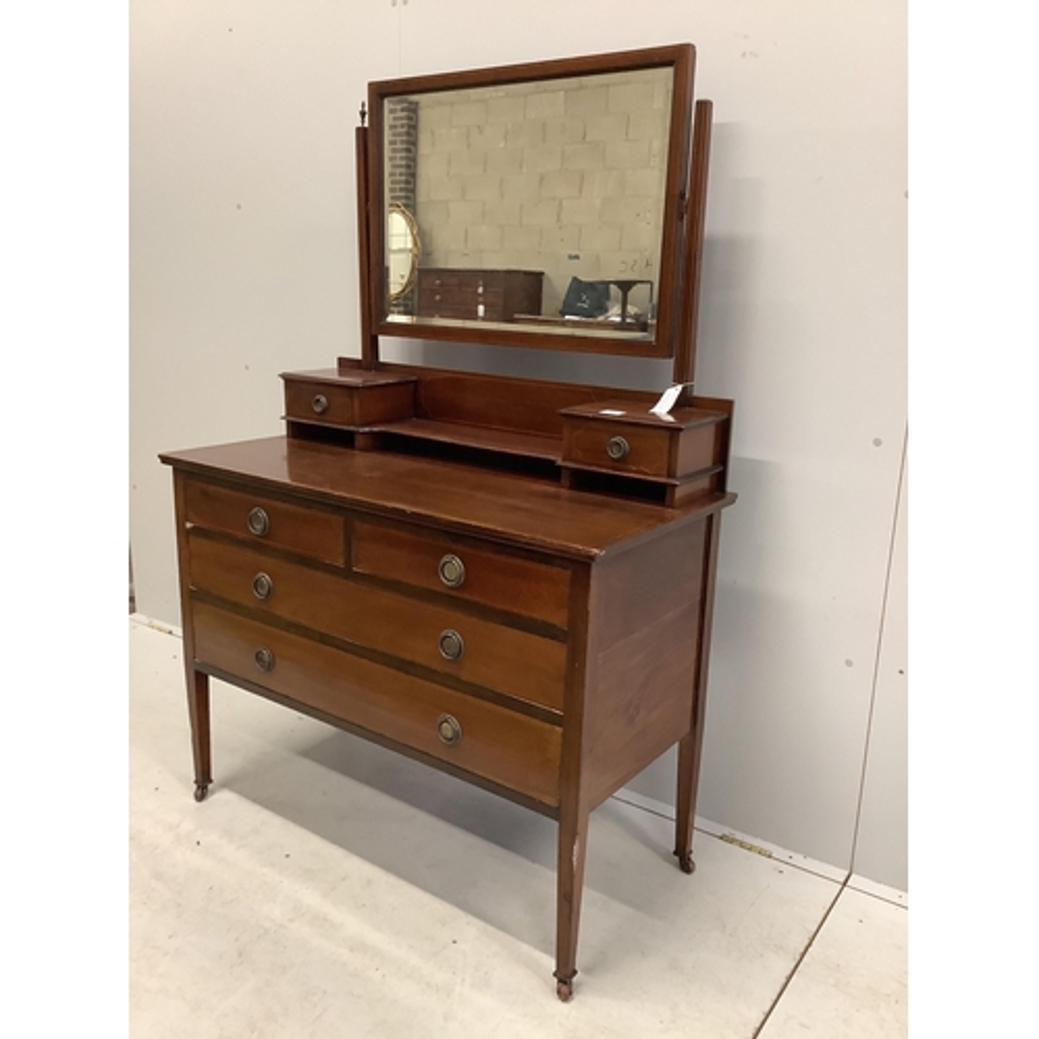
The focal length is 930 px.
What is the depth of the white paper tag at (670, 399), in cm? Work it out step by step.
Edges: (683, 382), (657, 415)
Real size ≈ 8.0 cm
Size in the image = √((683 - 657)² + (415 - 382)²) = 42 px
Distance from the camera = focal length × real size / size in the image = 930 × 8.0 / 42 = 177.1 cm
